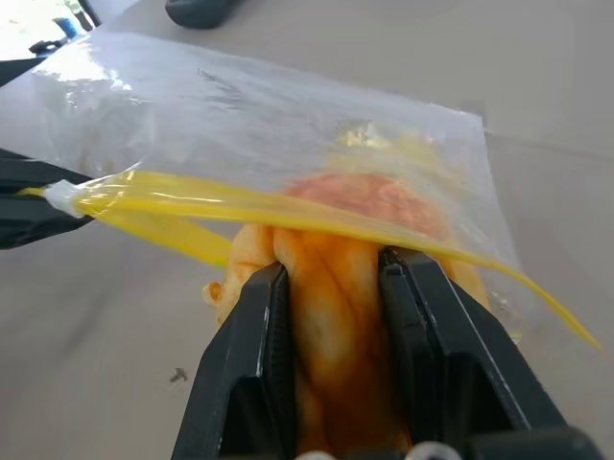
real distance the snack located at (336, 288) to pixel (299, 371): 1.8 centimeters
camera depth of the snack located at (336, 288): 7.7 centimeters
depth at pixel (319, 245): 8.4 centimeters
